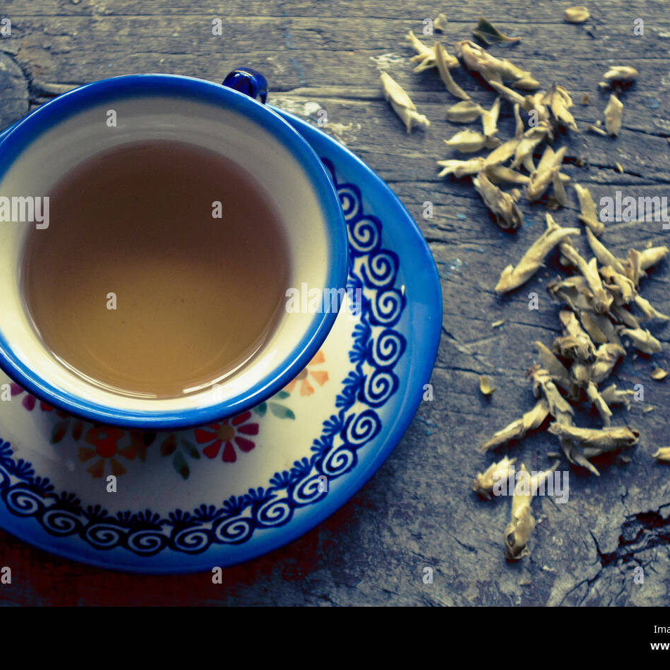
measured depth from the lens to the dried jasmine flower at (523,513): 31.9 cm
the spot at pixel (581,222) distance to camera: 33.3 cm
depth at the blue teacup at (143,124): 25.9 cm
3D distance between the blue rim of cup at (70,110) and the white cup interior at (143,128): 2.0 cm
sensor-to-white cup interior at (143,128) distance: 26.1 cm
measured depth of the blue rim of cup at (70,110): 24.7 cm
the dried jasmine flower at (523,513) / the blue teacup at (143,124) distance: 16.1 cm
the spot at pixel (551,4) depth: 34.4 cm
